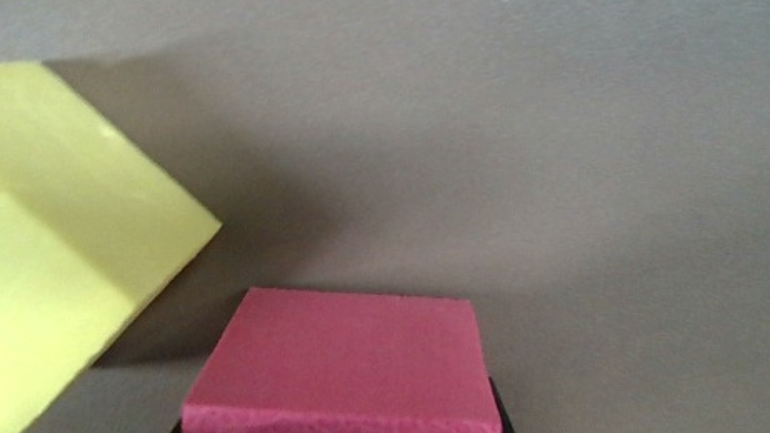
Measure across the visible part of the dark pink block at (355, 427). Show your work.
Real span ≈ 5.8 cm
Opposite edges: (182, 427), (504, 427)
Span in pixels = 504 − 182 = 322 px
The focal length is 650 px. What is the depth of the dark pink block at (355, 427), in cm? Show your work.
Depth = focal length × real span / span in pixels = 650 × 5.8 / 322 = 11.7 cm
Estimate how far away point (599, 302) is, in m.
0.175
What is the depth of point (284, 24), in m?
0.163
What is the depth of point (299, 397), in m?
0.120
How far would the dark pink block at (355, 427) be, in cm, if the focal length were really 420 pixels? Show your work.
Depth = focal length × real span / span in pixels = 420 × 5.8 / 322 = 7.6 cm
